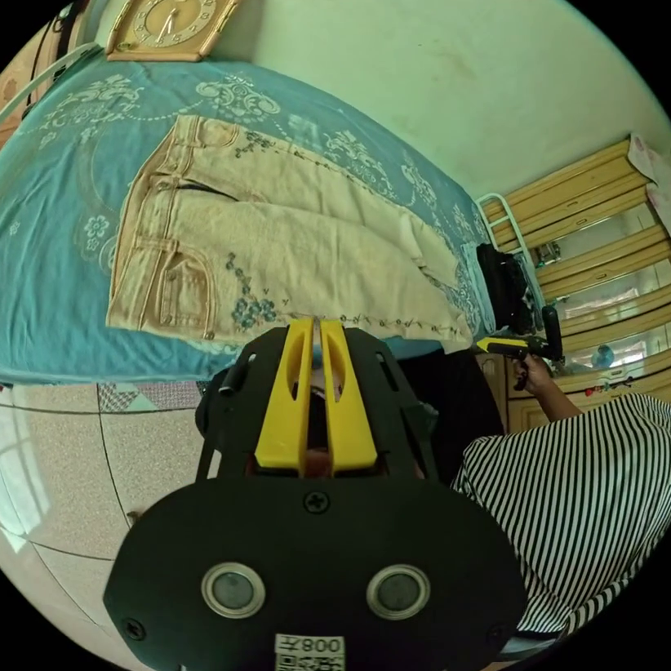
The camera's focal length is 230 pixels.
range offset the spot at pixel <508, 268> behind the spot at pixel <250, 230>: 69.7 cm.
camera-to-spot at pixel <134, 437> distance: 58.0 cm.
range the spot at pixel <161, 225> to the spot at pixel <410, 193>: 84.4 cm.
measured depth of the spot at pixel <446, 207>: 99.3 cm.
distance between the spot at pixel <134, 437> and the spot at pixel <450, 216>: 166.8 cm.
